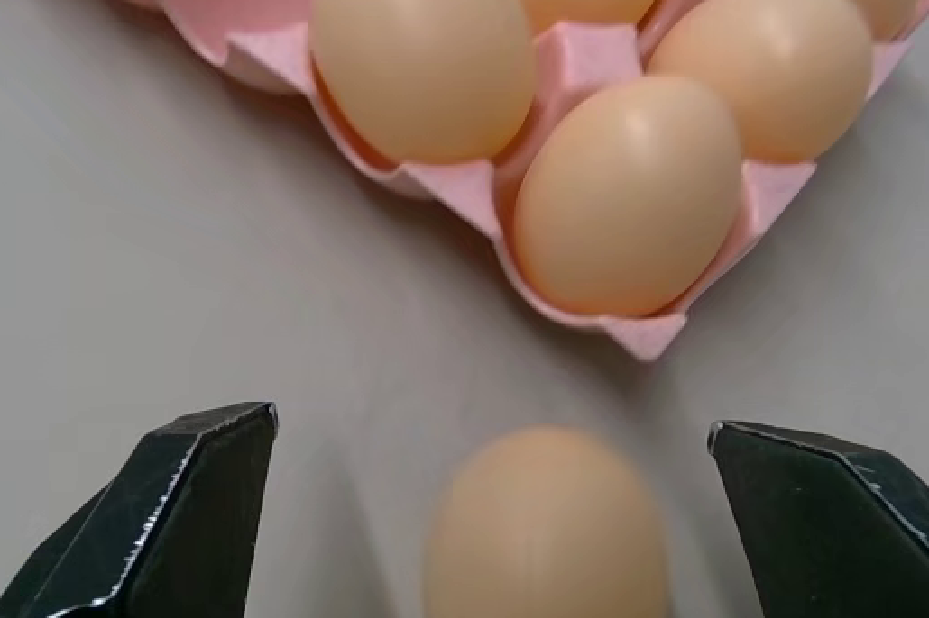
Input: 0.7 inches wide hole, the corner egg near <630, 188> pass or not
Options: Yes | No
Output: No
